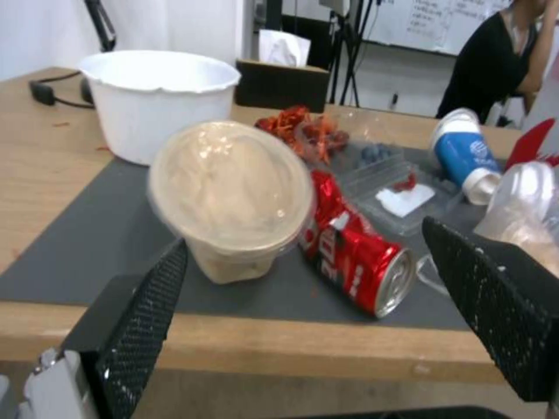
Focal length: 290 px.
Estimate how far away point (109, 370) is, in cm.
7.1
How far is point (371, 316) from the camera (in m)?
0.246
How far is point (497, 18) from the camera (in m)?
1.527
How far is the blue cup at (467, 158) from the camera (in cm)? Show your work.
True span ≈ 8.0 cm
Opposite edges: (442, 169), (488, 149)
Span in pixels = √((488 - 442)² + (169 - 149)²) = 50 px
Distance from the camera = focal length · true span / span in pixels = 290 · 8.0 / 50 = 46.4 cm
